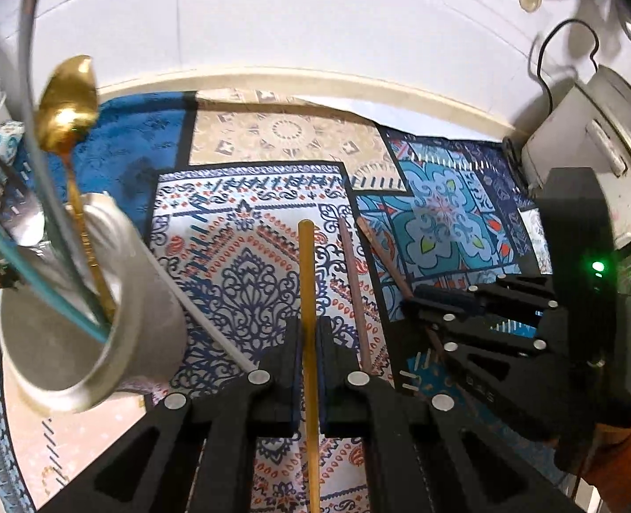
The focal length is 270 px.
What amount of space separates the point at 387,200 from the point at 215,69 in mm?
230

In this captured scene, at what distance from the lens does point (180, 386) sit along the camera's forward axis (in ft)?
0.475

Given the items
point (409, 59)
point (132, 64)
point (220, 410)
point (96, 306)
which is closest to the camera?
point (220, 410)

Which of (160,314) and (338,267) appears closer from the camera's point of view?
(160,314)

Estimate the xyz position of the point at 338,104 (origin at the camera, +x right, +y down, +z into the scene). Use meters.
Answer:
(0.026, -0.168, 0.266)

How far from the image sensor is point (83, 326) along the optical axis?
9.7 centimetres

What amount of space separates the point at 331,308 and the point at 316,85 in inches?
9.37

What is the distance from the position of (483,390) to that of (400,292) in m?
0.114

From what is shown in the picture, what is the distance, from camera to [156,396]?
0.449 feet

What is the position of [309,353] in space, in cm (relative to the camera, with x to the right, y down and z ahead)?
(-0.3, 4.5, 11.9)

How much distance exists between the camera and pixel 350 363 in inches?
3.54

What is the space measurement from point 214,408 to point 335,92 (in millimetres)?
314

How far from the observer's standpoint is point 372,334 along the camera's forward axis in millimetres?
188

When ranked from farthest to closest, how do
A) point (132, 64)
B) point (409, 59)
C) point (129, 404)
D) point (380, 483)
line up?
1. point (409, 59)
2. point (132, 64)
3. point (129, 404)
4. point (380, 483)

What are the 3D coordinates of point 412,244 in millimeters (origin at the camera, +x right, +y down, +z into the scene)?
(86, -10, 229)

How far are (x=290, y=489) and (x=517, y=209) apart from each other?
0.379m

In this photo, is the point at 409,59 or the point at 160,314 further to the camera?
the point at 409,59

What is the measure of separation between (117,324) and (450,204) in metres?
0.297

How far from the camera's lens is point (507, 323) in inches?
8.52

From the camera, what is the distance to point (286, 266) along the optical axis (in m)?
0.196

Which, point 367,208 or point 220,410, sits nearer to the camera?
point 220,410

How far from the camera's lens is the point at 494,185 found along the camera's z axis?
29.2 cm

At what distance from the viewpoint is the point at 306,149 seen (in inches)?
9.88
